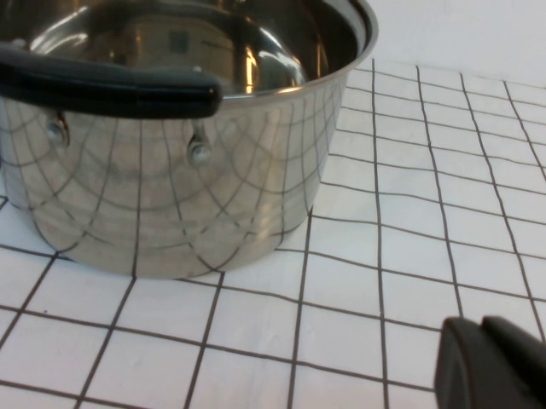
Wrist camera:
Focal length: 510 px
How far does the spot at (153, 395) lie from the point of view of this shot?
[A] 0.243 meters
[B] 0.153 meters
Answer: [A]
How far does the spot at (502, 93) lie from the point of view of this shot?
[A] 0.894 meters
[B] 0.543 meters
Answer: [B]
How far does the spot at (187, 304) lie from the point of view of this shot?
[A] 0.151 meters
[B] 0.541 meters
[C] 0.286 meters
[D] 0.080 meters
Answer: [C]
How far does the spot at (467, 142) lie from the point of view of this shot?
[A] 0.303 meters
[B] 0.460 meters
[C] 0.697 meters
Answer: [B]
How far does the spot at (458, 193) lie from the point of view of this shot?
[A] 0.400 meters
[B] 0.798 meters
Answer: [A]
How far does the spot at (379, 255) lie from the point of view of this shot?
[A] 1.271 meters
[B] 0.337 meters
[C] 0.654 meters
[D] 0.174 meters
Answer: [B]
